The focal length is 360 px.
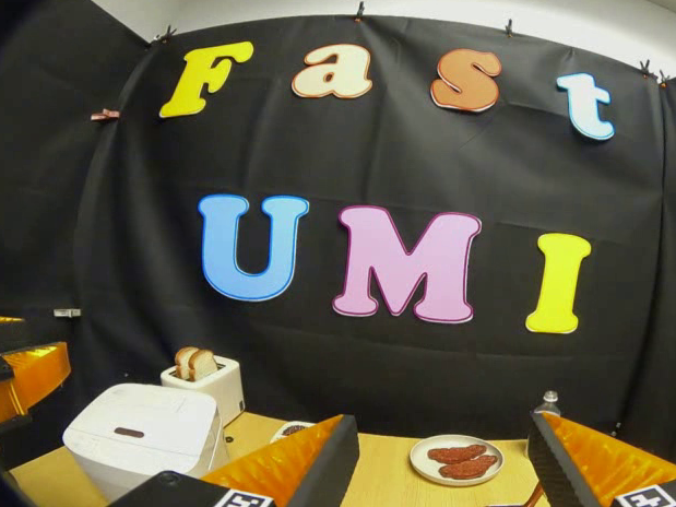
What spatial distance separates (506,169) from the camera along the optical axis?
838 mm

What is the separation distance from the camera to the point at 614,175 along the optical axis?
0.78 meters

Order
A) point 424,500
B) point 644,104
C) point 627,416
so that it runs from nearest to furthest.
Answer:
point 424,500
point 627,416
point 644,104

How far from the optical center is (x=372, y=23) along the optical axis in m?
0.94

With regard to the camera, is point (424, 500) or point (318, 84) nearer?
point (424, 500)

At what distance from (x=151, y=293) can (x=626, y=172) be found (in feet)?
4.75

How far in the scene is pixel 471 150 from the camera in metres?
0.86

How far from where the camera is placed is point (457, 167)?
861 millimetres

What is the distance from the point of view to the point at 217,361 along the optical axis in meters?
0.84

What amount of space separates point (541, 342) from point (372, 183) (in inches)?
25.87

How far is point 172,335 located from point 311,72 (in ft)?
3.05

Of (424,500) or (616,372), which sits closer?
(424,500)

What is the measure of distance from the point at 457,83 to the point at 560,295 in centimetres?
75.9

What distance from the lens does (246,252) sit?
0.92 metres

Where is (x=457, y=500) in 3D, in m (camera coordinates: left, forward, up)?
(-0.168, 0.451, -0.502)

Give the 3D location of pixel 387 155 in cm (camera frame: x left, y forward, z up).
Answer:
(-11.9, 89.3, 29.3)

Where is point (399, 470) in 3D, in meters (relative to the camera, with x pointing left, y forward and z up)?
(-0.087, 0.576, -0.494)

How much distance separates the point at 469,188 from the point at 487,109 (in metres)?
0.29

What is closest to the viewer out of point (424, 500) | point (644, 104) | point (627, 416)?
point (424, 500)

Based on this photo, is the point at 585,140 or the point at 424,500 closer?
the point at 424,500

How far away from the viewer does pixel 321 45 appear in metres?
0.95

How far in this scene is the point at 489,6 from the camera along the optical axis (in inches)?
37.12

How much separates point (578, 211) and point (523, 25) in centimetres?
86.4
